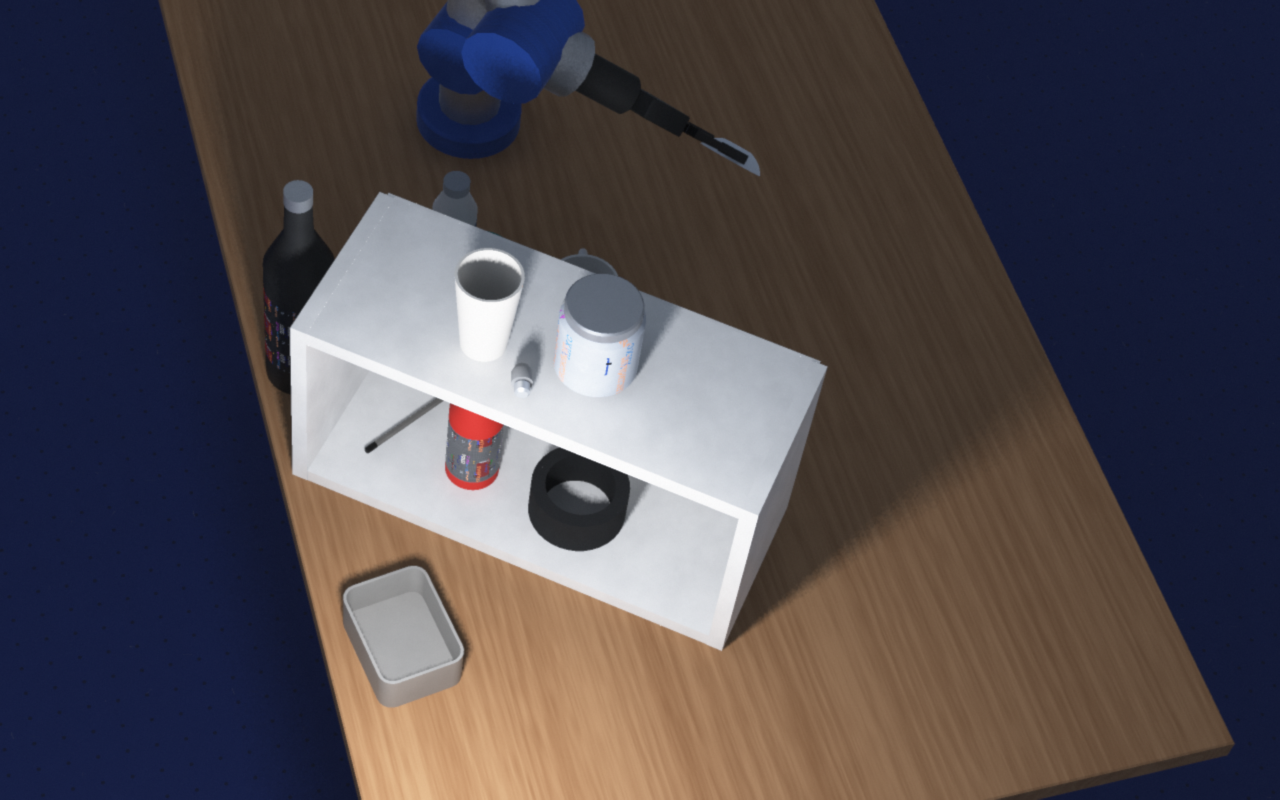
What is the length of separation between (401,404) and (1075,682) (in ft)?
2.595

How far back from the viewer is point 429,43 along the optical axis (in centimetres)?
274.0

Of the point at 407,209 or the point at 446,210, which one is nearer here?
the point at 407,209

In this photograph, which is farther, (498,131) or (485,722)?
(498,131)

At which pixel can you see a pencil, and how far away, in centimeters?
(402,425), 258.9 centimeters

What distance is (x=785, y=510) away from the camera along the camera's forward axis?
8.543 feet

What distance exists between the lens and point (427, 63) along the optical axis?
9.080 feet

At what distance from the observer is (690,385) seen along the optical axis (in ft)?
7.775

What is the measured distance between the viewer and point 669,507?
2572mm

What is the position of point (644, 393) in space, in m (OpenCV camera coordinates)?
(0.004, -0.006, 2.358)

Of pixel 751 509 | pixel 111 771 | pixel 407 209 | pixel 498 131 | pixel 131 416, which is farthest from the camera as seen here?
pixel 131 416

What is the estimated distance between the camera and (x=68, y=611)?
3.406 meters

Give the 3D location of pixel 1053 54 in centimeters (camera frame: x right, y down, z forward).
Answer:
(75.2, -62.9, 430.4)

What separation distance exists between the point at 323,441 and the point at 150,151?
4.978 ft

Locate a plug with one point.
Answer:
[522, 379]

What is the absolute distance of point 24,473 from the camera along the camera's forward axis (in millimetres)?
3536

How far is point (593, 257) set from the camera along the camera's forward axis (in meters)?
2.643

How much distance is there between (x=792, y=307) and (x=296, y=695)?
3.396 ft

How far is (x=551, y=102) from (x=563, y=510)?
25.65 inches
